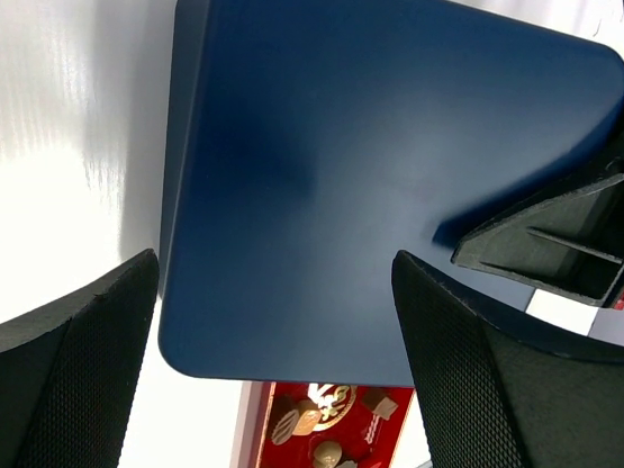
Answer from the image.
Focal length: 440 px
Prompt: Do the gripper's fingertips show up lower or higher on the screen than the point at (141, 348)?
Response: higher

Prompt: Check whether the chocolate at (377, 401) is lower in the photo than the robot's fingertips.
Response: yes

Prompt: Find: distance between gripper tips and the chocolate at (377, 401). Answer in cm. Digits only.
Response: 30

